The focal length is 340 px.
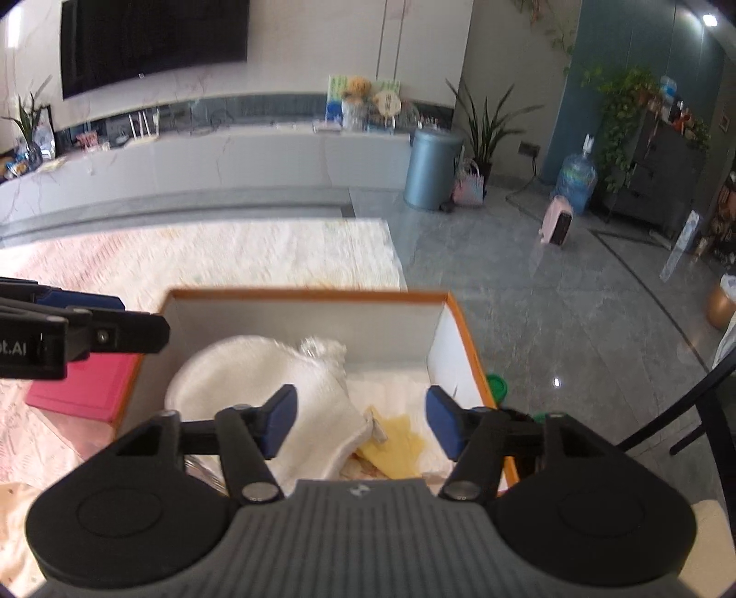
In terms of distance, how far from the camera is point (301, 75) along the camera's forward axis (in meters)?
1.533

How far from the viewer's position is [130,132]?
4.866 ft

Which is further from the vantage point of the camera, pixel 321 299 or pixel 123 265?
pixel 123 265

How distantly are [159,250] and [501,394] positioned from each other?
0.881m

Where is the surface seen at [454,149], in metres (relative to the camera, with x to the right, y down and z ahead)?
(0.440, -0.777, 1.499)

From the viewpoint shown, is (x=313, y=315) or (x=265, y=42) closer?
(x=313, y=315)

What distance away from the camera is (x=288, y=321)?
1.150 feet

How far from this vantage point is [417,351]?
15.97 inches

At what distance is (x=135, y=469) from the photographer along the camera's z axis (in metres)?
0.054

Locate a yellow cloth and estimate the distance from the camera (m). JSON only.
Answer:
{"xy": [395, 436], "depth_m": 0.334}

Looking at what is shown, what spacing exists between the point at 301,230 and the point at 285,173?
122.5 cm

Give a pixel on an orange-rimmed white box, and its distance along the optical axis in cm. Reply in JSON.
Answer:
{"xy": [453, 317], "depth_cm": 34.0}

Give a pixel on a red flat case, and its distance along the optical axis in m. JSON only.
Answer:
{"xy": [83, 386], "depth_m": 0.211}

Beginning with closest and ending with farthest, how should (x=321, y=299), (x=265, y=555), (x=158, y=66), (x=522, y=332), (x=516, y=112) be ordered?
(x=265, y=555) → (x=321, y=299) → (x=522, y=332) → (x=158, y=66) → (x=516, y=112)

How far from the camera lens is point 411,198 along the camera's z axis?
1.717m

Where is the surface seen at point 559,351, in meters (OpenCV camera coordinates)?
(0.688, 0.144, 1.067)

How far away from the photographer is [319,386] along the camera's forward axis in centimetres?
26.8

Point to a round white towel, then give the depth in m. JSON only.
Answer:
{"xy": [239, 373], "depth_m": 0.264}

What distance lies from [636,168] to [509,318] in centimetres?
184.7

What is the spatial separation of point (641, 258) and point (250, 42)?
2.731 metres

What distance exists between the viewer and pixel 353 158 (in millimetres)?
1681

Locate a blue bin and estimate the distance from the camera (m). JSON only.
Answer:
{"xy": [430, 167], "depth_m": 1.561}

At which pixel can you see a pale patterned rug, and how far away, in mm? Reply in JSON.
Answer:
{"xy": [229, 262], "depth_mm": 541}
